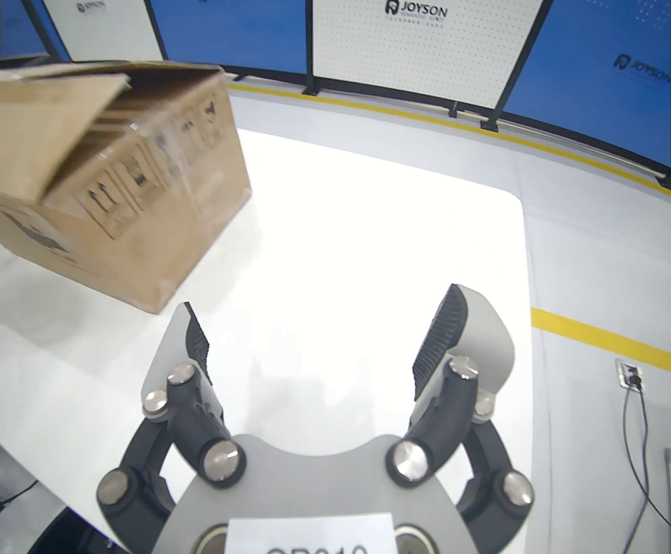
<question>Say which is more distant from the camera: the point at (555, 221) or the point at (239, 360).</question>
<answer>the point at (555, 221)</answer>
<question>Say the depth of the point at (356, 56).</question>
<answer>186 cm</answer>
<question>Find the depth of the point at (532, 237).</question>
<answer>126 cm</answer>
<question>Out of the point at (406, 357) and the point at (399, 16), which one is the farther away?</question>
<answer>the point at (399, 16)</answer>
